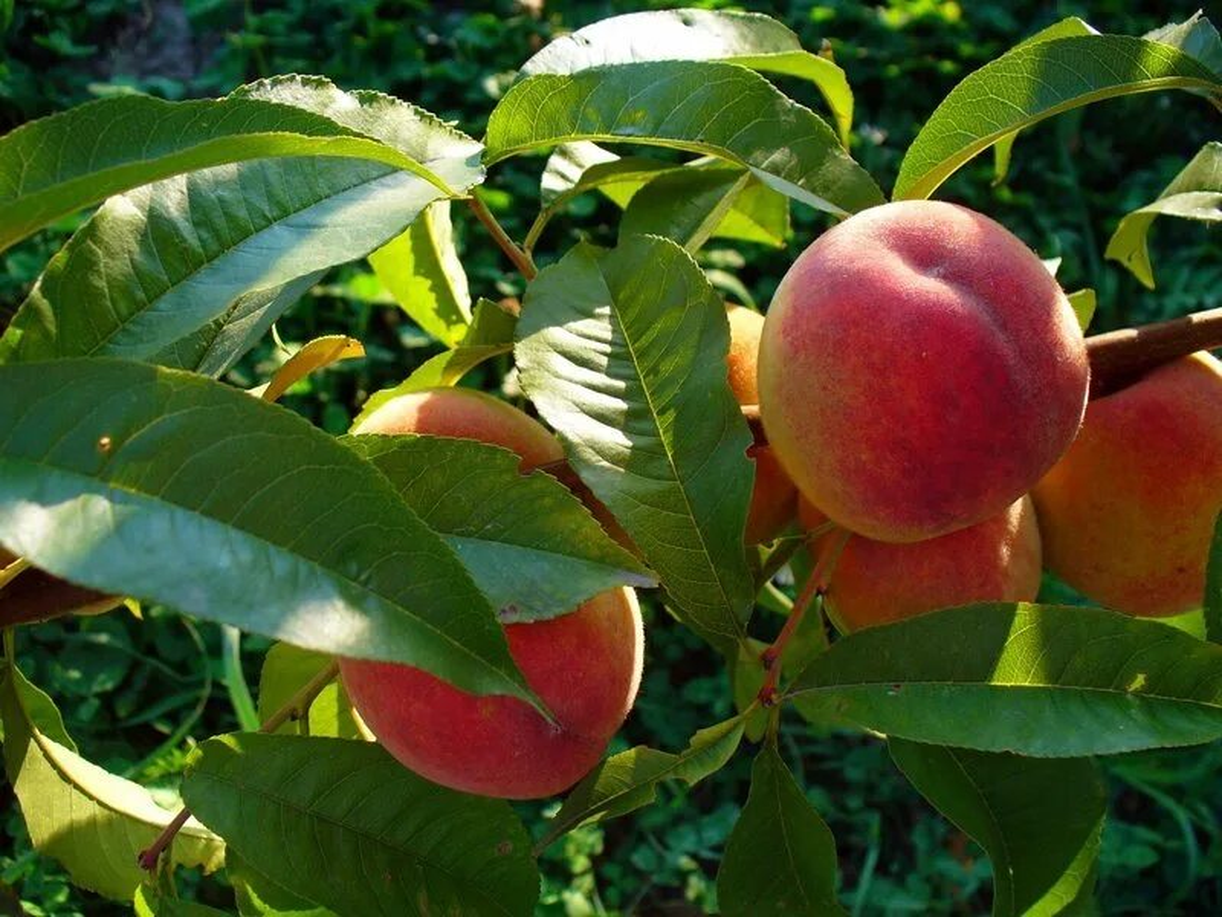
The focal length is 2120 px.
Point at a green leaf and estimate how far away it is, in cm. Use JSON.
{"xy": [649, 413], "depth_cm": 45.9}
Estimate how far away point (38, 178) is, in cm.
37.9
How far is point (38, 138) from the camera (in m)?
0.38
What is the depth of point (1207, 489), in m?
0.51
